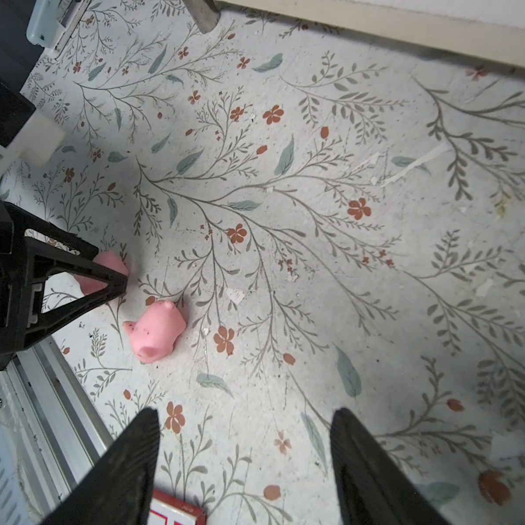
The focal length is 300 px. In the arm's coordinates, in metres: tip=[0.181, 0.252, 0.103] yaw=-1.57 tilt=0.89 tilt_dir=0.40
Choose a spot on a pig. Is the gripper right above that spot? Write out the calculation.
Pig: at (154, 334)
Where the gripper would land: (311, 396)
Gap right in the image ≈ -0.103 m
Gap up in the image ≈ 0.036 m
Image right, in the arm's axes = (cos(yaw), sin(yaw)) = (cos(-1.57), sin(-1.57)) = (0.001, -1.000)
Image up, in the arm's axes = (-sin(yaw), cos(yaw)) = (1.000, 0.001)
Move = gap right × image right + gap up × image up = -0.103 × (0.001, -1.000) + 0.036 × (1.000, 0.001) = (0.036, 0.103) m
Goal = tip + move = (0.181, 0.252) + (0.036, 0.103) = (0.217, 0.355) m
Distance to move = √(0.036² + 0.103²) = 0.109 m
Lined up (within 0.02 m)? 0.109 ≥ 0.02, so no
